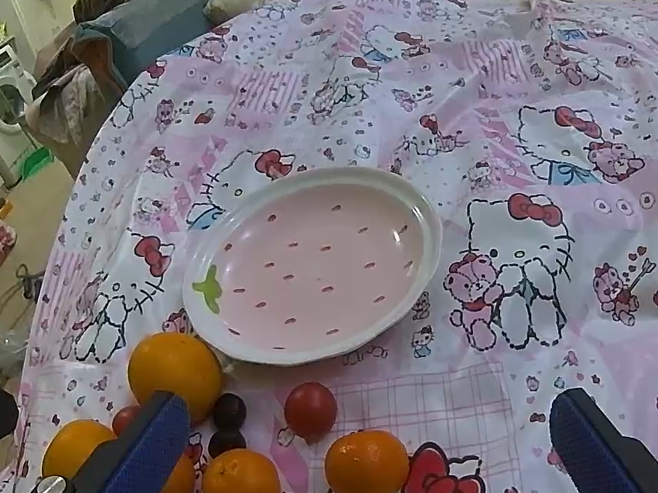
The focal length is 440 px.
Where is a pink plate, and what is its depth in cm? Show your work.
Location: (310, 267)
Endpoints: (192, 327), (432, 207)
Span in pixels = √((432 − 192)² + (327 − 207)²) = 268 px
Physical span ≈ 19.5 cm
Distance from the camera = focal length × physical span / span in pixels = 440 × 19.5 / 268 = 32.0 cm
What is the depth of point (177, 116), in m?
0.52
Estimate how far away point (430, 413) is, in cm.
23.5
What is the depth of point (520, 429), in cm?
21.3
